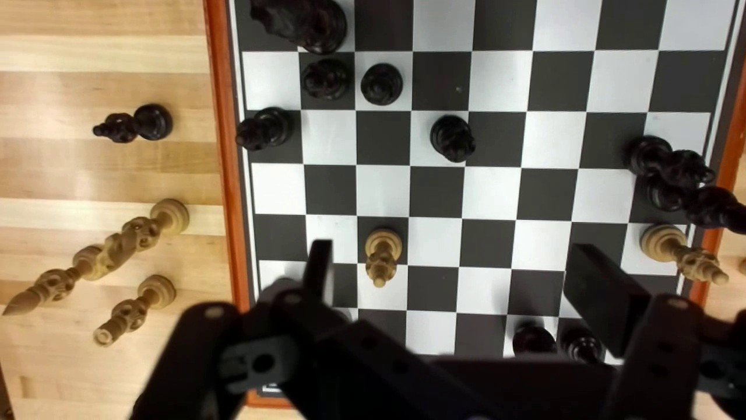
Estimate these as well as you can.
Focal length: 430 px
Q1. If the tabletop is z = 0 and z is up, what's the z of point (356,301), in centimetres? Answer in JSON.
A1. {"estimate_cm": 1.9}

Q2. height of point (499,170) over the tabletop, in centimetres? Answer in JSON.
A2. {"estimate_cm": 1.7}

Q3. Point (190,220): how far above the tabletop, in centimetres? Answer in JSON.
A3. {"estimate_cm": 0.0}

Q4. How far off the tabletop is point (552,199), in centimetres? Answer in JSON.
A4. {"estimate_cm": 1.7}

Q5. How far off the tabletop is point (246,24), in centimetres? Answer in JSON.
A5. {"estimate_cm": 1.7}

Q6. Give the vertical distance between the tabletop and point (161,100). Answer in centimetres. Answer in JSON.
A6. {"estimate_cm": 0.0}

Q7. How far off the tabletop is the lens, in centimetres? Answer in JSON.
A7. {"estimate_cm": 32.8}

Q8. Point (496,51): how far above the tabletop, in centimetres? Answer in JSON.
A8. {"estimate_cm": 1.6}

